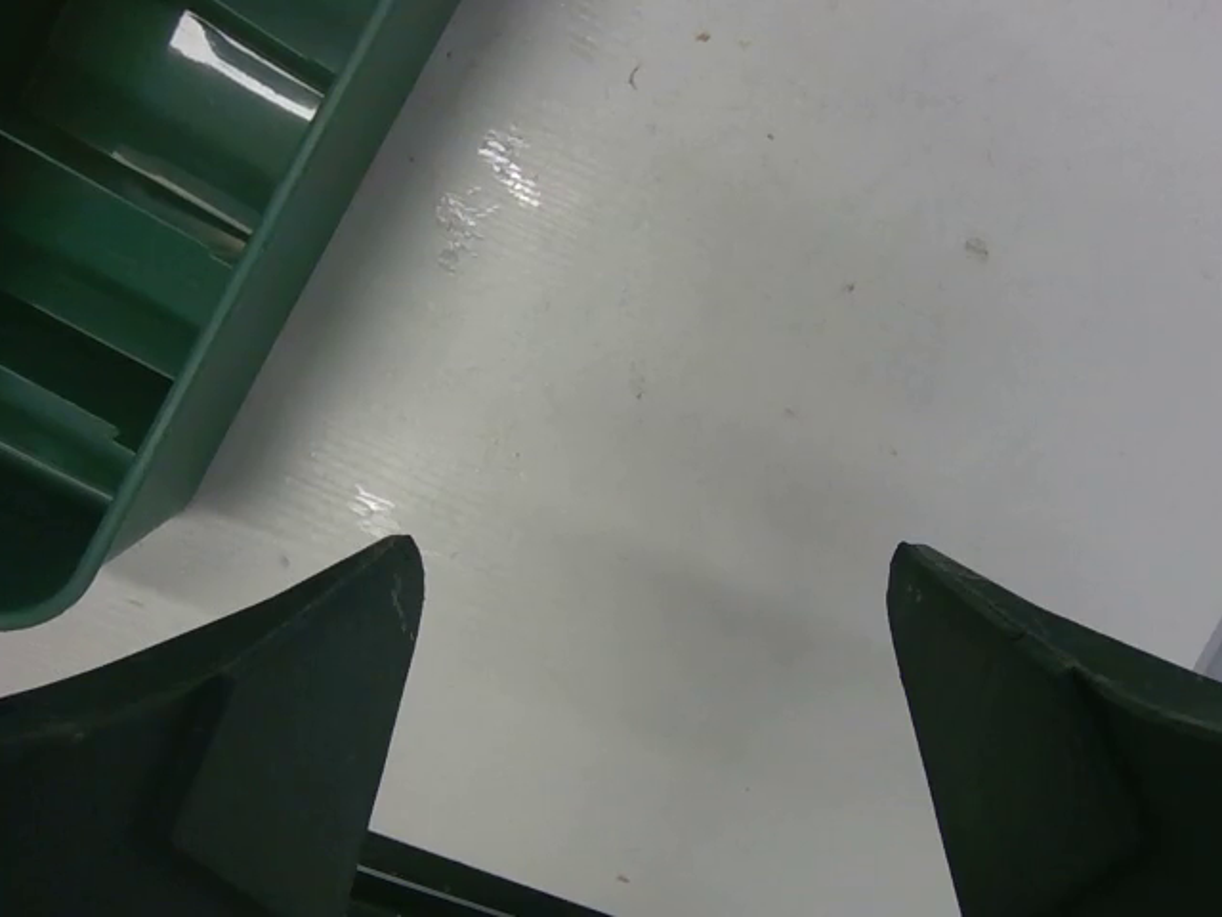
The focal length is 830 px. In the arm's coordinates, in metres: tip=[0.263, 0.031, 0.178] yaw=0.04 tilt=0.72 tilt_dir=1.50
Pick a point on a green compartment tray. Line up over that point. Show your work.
Green compartment tray: pixel (121, 144)
Going straight down, the gripper lands at: (616, 435)
Gap right in the picture ≈ -0.171 m
Gap up in the picture ≈ 0.106 m
Picture right, in the arm's axes = (cos(yaw), sin(yaw)) = (cos(0.04), sin(0.04)) = (0.999, 0.040)
Picture up, in the arm's axes = (-sin(yaw), cos(yaw)) = (-0.040, 0.999)
Move = gap right × picture right + gap up × picture up = -0.171 × (0.999, 0.040) + 0.106 × (-0.040, 0.999) = (-0.175, 0.099) m
Target = tip + move = (0.263, 0.031) + (-0.175, 0.099) = (0.088, 0.130) m
Distance to move = √((-0.175)² + 0.099²) = 0.201 m
Lined up already (within 0.02 m)? 0.201 ≥ 0.02, so no
